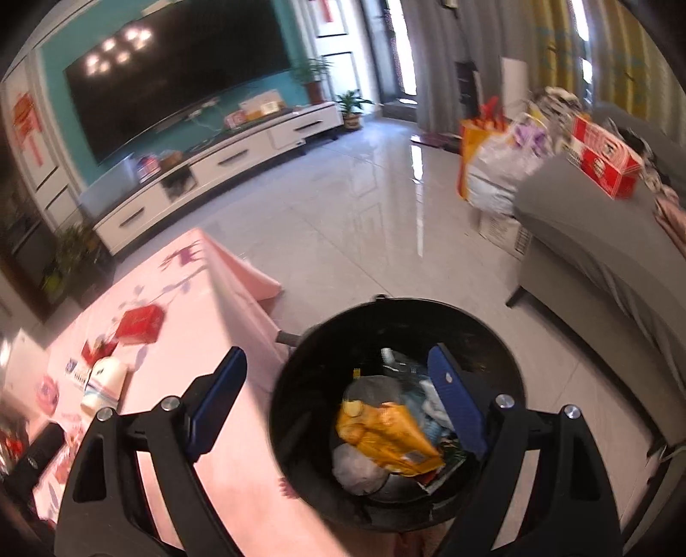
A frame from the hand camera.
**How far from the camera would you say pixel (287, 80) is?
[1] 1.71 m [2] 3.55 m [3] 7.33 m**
1

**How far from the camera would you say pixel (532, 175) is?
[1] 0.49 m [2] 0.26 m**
1

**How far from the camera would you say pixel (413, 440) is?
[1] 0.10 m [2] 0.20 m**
2

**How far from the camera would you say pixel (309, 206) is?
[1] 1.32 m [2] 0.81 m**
1

